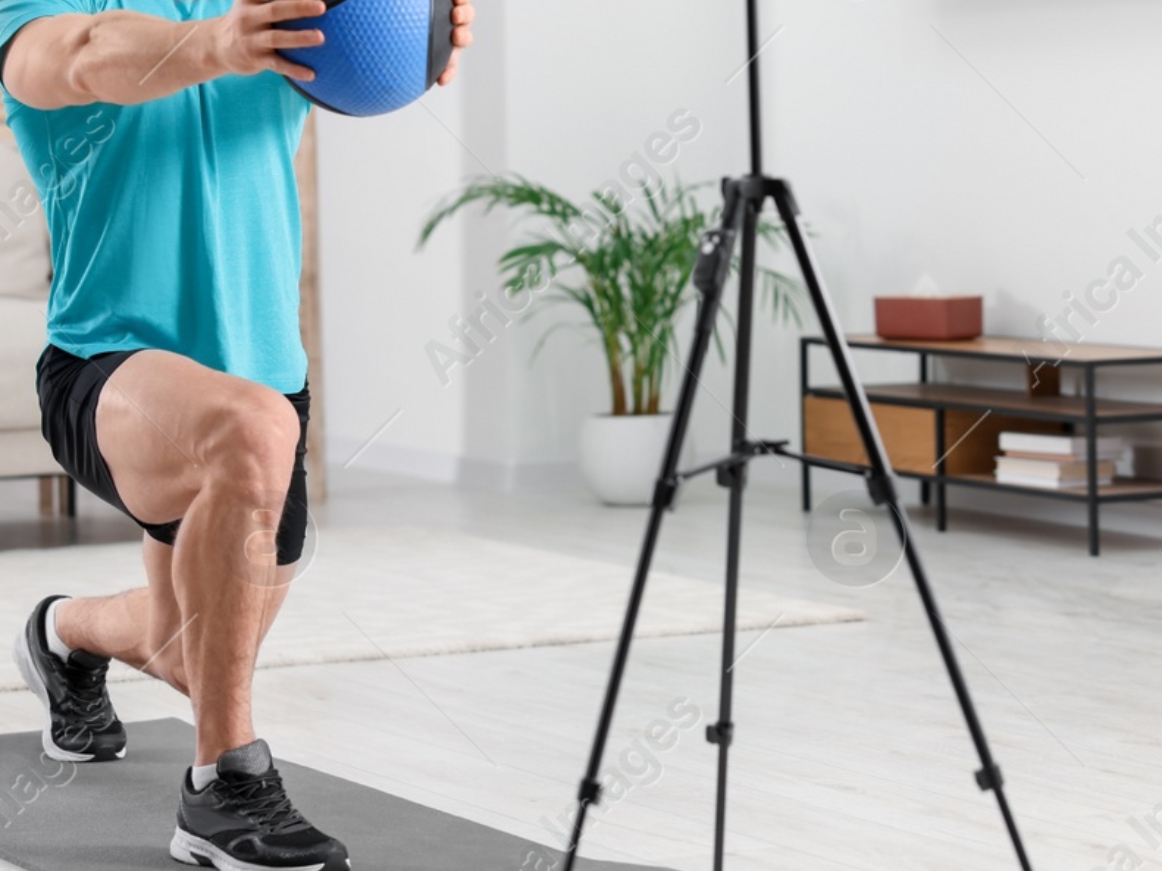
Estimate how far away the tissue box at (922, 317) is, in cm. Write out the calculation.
Edge pixels: (875, 317), (983, 317)
Physical span ~ 24.9 cm
Span in pixels = 983 - 875 = 108 px
Focal length ~ 2640 px
Depth = focal length * physical span / span in pixels = 2640 * 24.9 / 108 = 608.7 cm
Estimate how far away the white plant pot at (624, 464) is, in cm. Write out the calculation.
Edge pixels: (578, 450), (665, 450)
Physical span ~ 21.2 cm
Span in pixels = 665 - 578 = 87 px
Depth = focal length * physical span / span in pixels = 2640 * 21.2 / 87 = 643.3 cm
